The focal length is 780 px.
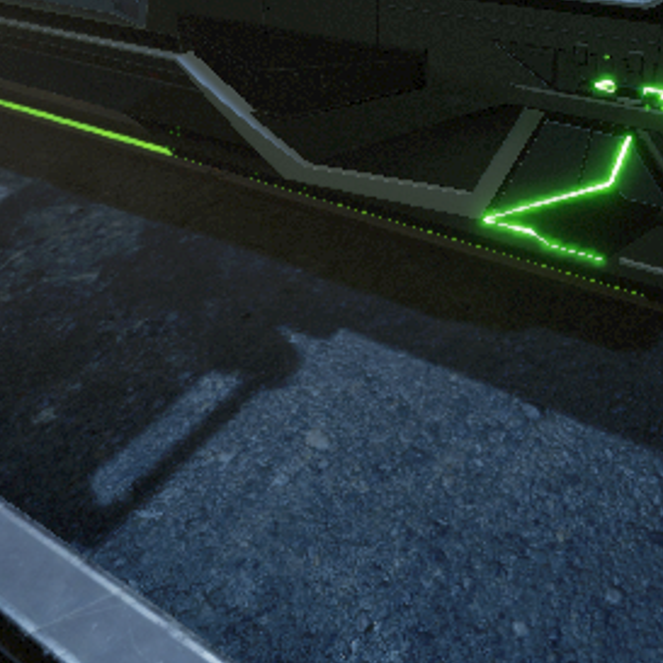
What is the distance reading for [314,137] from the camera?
9605 mm

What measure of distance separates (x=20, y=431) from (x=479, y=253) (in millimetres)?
5950

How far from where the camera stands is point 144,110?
450 inches

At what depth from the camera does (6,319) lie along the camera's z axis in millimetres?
10894

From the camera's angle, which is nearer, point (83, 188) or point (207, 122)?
point (207, 122)

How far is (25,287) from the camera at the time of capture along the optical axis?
1141cm

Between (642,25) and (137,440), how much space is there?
6.68 m

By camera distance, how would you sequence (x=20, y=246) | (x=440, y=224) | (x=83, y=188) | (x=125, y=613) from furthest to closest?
1. (x=83, y=188)
2. (x=20, y=246)
3. (x=440, y=224)
4. (x=125, y=613)

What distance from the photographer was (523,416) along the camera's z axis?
28.4 ft

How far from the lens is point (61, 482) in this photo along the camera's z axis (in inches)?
343

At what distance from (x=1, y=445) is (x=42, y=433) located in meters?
0.42

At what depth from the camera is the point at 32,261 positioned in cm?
1191

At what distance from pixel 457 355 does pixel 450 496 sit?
6.48ft

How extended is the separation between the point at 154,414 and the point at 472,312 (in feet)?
13.1

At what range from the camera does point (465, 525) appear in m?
7.74

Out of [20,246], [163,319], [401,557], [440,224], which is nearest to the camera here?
[401,557]

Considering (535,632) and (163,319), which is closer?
(535,632)

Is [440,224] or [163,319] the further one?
[163,319]

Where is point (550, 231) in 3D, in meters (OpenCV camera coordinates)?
(2.54, -1.18, 8.76)

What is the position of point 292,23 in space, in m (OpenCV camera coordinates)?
(-0.46, -3.61, 8.61)

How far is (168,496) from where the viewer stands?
840cm

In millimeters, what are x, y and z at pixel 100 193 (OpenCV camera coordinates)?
(-3870, -2436, 13332)

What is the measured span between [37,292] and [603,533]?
7.94 metres
